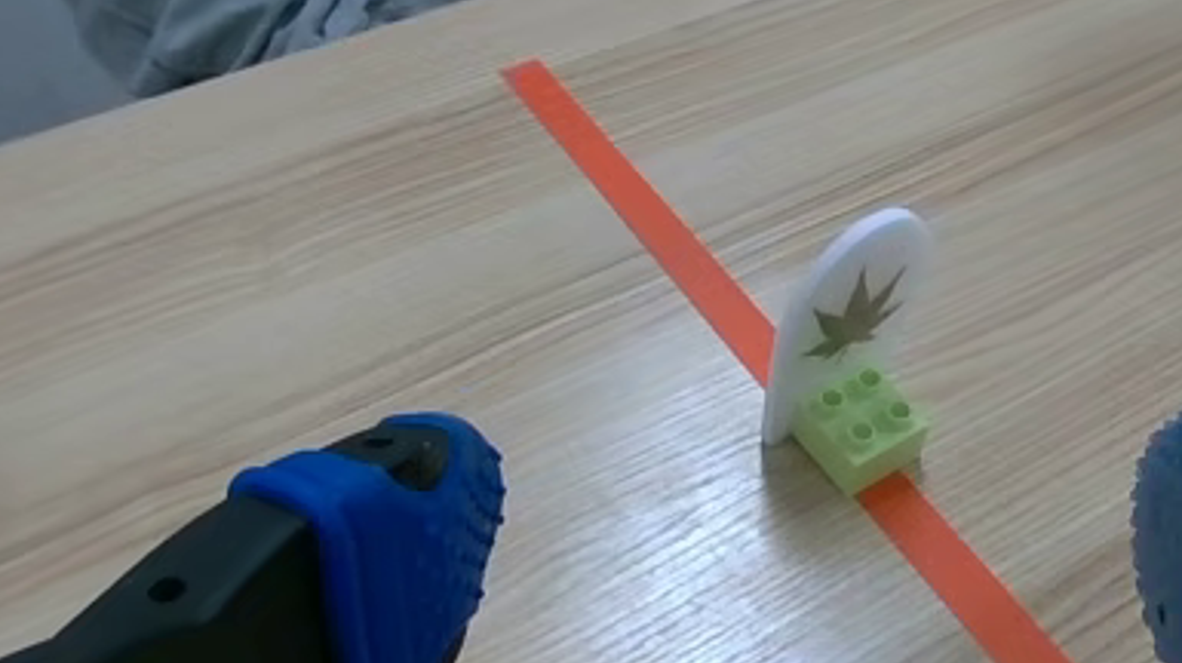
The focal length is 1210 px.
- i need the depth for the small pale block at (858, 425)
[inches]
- 15.5 inches
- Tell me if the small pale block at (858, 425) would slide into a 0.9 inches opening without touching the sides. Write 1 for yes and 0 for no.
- 0
